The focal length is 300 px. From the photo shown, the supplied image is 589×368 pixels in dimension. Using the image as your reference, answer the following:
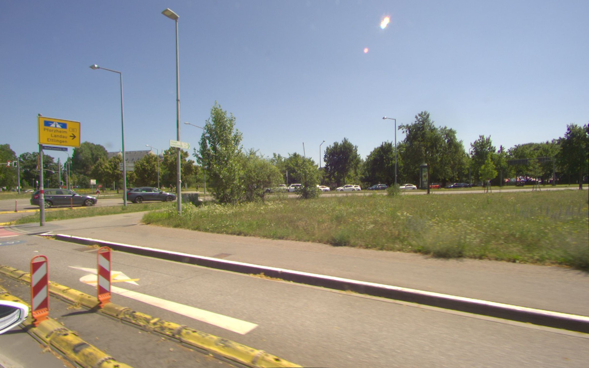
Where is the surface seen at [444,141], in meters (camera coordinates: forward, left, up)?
(38.58, -19.12, 5.88)

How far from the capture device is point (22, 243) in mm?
8517

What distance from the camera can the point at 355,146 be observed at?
65.6 meters

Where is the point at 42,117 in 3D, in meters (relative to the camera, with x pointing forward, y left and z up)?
(12.20, 10.23, 2.81)

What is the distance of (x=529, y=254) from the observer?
5.58 meters

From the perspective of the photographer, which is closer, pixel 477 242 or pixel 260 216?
pixel 477 242

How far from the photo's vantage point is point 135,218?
45.2ft

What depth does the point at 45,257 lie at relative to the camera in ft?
22.4

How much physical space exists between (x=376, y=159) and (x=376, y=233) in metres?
62.8

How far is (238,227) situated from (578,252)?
24.7ft

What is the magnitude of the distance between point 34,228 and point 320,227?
11.2 m

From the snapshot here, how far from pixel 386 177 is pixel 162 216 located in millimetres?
68784

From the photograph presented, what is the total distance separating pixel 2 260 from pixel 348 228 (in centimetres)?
812

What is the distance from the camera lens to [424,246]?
618cm

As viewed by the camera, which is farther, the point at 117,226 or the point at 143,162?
the point at 143,162

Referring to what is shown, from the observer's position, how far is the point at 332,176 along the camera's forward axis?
6548cm

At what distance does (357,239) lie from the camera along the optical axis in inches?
277

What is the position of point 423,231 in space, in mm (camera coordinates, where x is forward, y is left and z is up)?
(6916, -2944, -925)

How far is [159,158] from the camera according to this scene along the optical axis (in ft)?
236

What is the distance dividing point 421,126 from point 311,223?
36.1m

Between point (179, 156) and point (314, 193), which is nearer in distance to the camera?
point (314, 193)

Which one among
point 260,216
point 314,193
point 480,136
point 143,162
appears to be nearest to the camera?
point 260,216

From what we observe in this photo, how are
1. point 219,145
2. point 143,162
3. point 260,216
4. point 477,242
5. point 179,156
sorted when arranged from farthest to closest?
point 143,162 > point 179,156 > point 219,145 > point 260,216 > point 477,242
